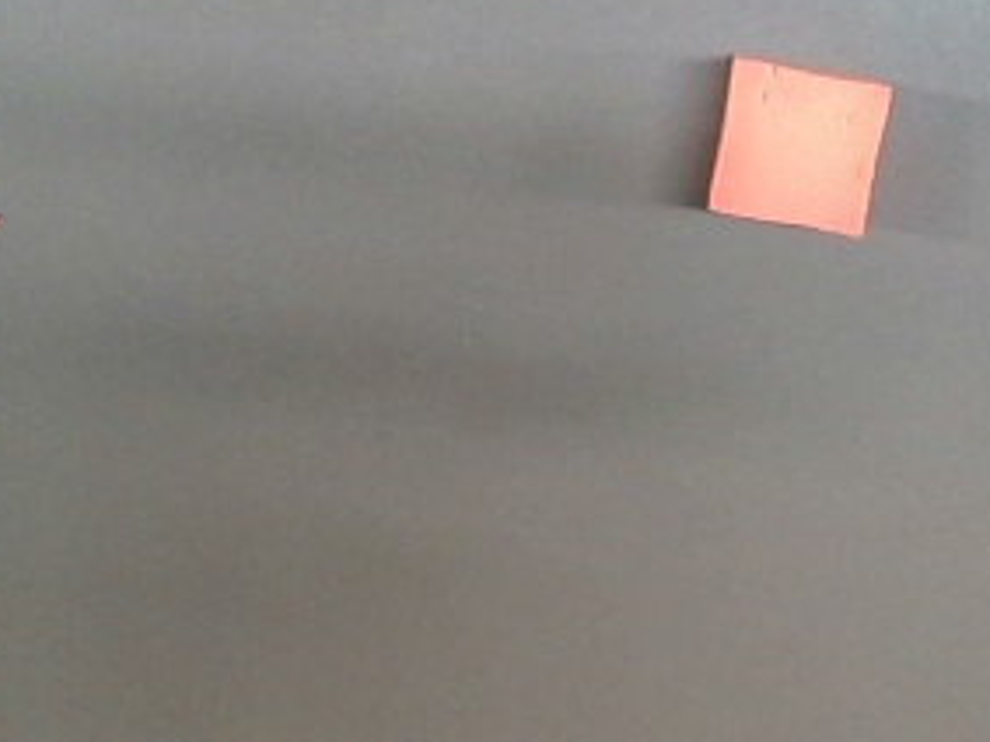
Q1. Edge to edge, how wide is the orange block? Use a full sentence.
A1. The width across the orange block works out to 0.060 metres.

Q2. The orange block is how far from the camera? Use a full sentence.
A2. The camera's distance to the orange block comes out to 0.526 metres.

